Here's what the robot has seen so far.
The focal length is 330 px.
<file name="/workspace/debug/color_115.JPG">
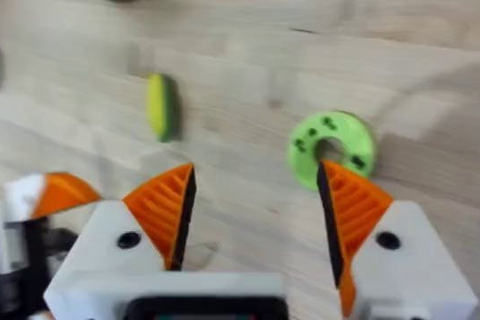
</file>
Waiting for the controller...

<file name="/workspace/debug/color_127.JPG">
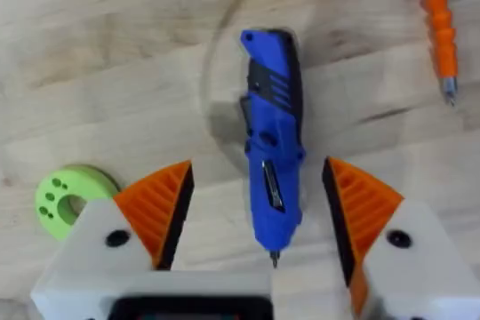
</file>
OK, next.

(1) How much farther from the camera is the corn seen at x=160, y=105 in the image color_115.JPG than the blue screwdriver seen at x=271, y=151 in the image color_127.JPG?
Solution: 0.138 metres
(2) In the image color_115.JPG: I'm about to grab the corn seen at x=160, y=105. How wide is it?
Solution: 0.041 metres
